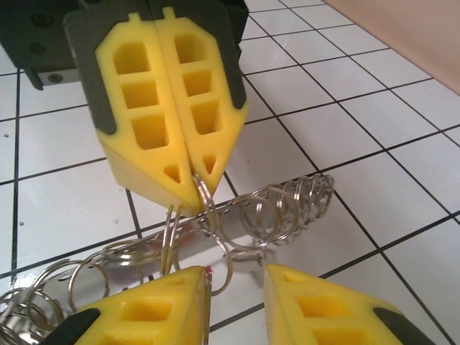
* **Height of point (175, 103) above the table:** 18.1 cm
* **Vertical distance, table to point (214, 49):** 18.9 cm
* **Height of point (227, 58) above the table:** 18.7 cm
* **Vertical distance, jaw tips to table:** 14.5 cm
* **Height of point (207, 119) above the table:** 17.2 cm
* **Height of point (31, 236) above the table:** 0.0 cm
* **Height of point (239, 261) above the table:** 0.0 cm
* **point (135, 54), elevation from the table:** 18.9 cm
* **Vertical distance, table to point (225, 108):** 17.7 cm
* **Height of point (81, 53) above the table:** 19.3 cm
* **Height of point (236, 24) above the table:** 17.7 cm
